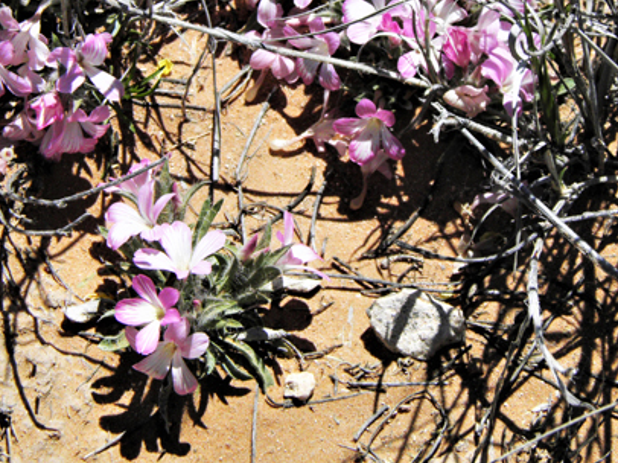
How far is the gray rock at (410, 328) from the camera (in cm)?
43.6
